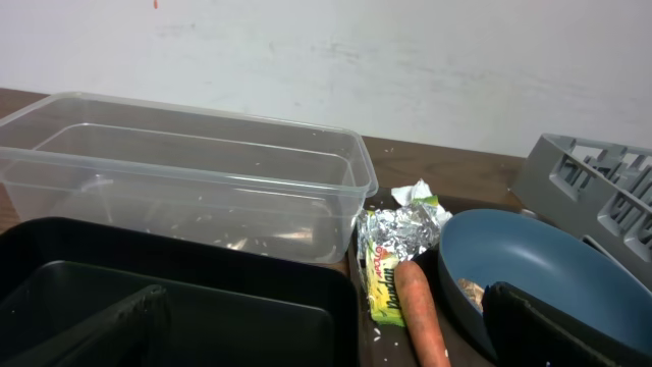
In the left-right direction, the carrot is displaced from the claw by 7.5 cm to the right.
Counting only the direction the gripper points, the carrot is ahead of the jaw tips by 15.0 cm.
